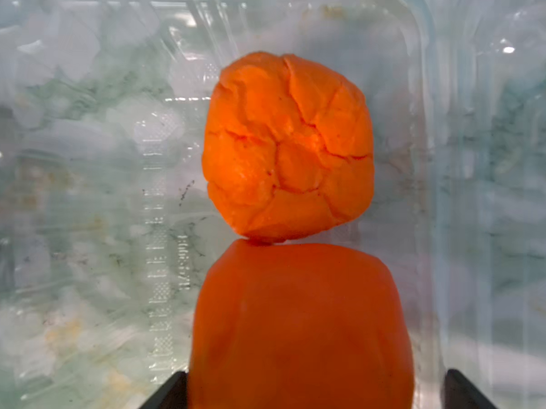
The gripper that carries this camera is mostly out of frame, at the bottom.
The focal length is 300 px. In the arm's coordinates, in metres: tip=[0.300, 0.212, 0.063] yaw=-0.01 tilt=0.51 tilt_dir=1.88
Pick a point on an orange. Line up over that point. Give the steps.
Orange: pixel (289, 126)
Spot straight below the gripper: (308, 388)
Error right in the image: about -0.007 m
Error up in the image: about 0.077 m
Image right, in the arm's axes = (cos(yaw), sin(yaw)) = (cos(-0.01), sin(-0.01)) = (1.000, -0.010)
Image up, in the arm's axes = (-sin(yaw), cos(yaw)) = (0.010, 1.000)
Move = error right * image right + error up * image up = -0.007 * (1.000, -0.010) + 0.077 * (0.010, 1.000) = (-0.006, 0.077) m
New position = tip + move = (0.300, 0.212) + (-0.006, 0.077) = (0.294, 0.289) m
Length of the move = sqrt((-0.006)^2 + 0.077^2) = 0.077 m
Lined up before the move (within 0.02 m)? 0.077 >= 0.02, so no
